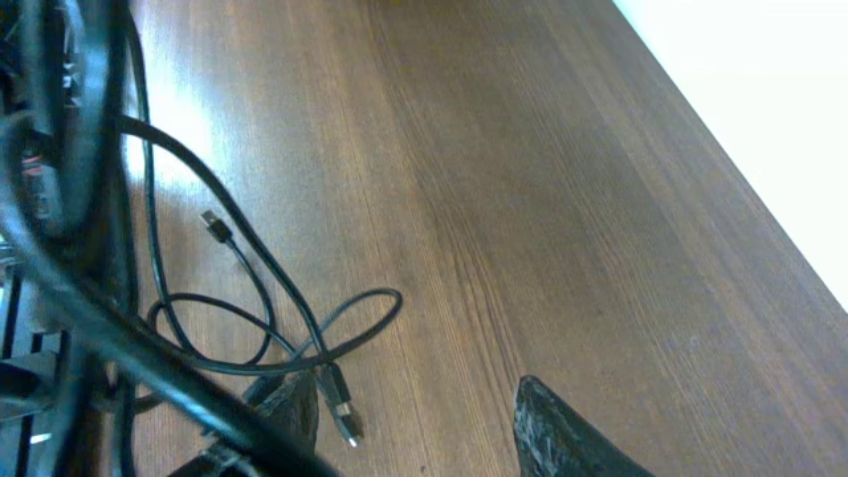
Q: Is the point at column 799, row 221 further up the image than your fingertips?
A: Yes.
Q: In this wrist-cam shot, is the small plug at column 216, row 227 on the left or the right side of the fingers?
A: To grasp the small plug at column 216, row 227, the jaws have to slide left.
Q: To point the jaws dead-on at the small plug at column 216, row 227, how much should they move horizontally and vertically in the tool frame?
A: The in-plane displacement from the gripper axis to the small plug at column 216, row 227 amounts to 0.207 m left and 0.098 m down.
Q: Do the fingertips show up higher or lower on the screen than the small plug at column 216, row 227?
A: In the image, the fingertips appear lower than the small plug at column 216, row 227.
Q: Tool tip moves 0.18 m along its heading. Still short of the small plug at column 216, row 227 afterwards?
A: Yes.
